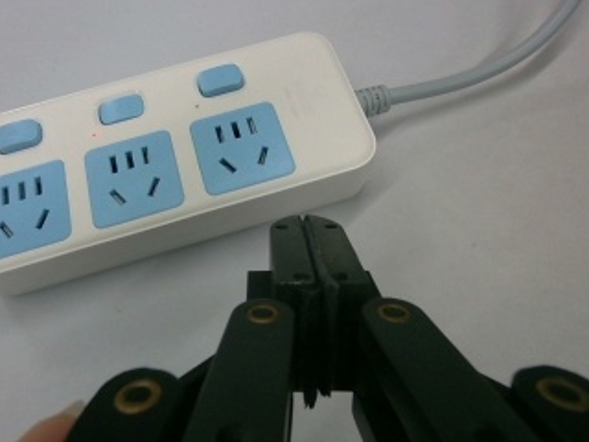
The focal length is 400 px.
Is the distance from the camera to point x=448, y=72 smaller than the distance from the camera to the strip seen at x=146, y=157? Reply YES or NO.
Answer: NO
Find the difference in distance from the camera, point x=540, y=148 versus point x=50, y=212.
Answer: 5.1 cm
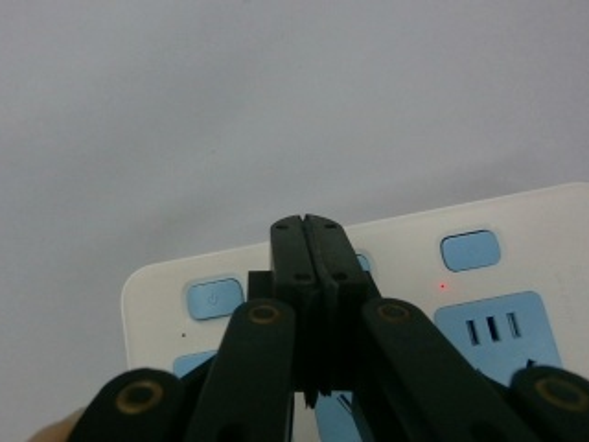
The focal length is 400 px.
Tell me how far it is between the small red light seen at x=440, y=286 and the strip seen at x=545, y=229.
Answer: 3.9 cm
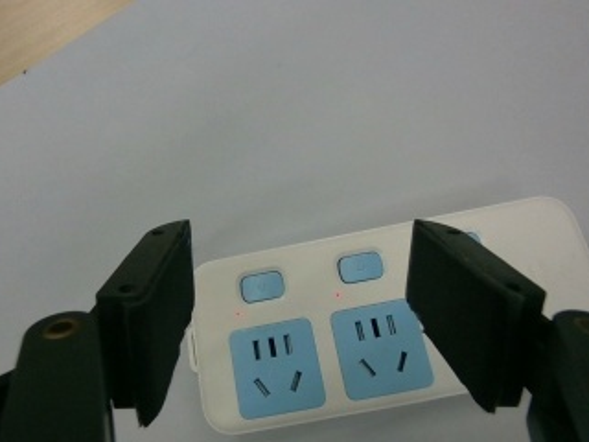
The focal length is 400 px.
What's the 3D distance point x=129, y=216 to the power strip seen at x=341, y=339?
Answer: 12.9 cm
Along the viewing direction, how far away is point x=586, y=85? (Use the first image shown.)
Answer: 20.9 cm
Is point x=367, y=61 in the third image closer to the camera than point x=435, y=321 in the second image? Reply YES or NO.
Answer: NO
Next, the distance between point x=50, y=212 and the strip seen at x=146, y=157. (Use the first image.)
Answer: 4.0 cm
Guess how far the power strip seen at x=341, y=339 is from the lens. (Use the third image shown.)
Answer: 16.0 cm
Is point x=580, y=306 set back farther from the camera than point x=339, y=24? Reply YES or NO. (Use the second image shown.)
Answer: NO
